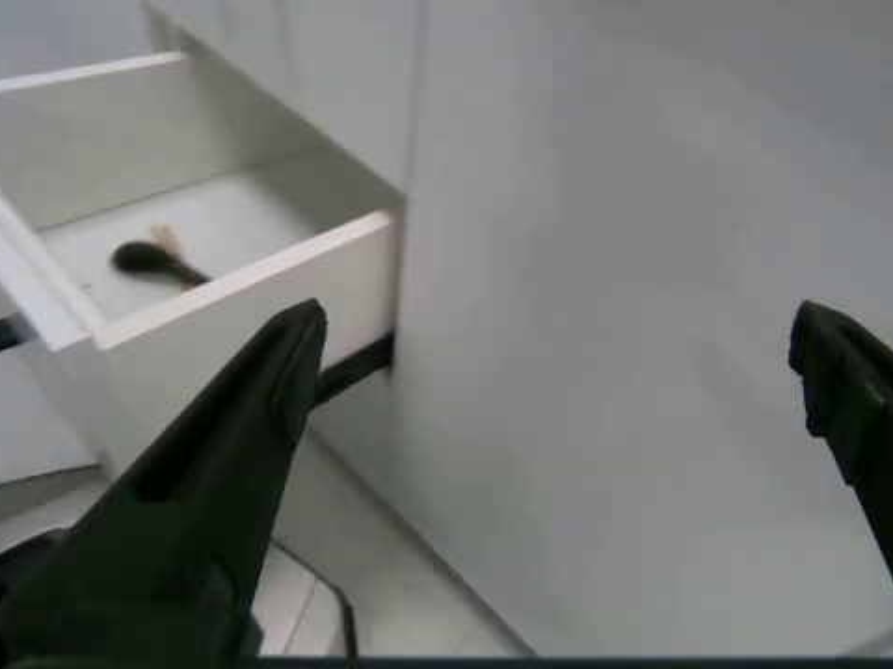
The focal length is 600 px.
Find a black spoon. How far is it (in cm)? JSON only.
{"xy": [140, 257], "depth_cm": 55.5}
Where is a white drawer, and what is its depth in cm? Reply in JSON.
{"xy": [86, 155], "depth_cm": 56.3}
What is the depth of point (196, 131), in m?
0.63
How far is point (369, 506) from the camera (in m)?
0.76
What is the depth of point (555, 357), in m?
0.39
